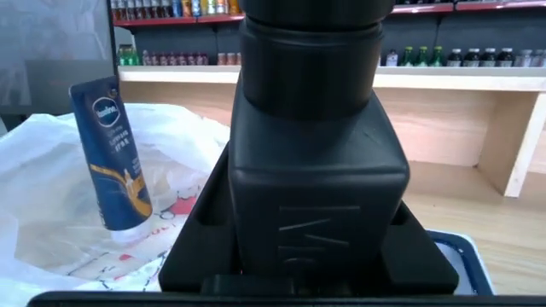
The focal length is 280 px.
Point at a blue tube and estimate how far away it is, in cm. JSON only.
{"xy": [115, 158], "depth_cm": 30.4}
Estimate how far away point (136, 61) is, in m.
1.931
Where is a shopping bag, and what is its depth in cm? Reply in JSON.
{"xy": [51, 153], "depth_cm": 35.3}
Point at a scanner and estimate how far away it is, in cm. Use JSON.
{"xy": [465, 251], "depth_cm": 23.1}
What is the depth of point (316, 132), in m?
0.062
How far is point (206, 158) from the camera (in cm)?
40.3
